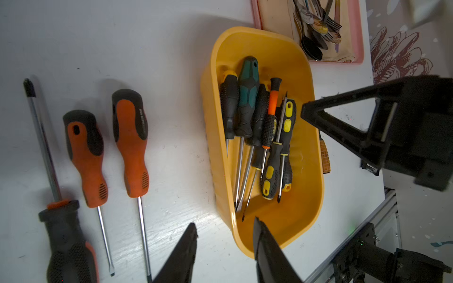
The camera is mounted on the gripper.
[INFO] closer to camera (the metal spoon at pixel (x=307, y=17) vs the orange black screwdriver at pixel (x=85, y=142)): The orange black screwdriver
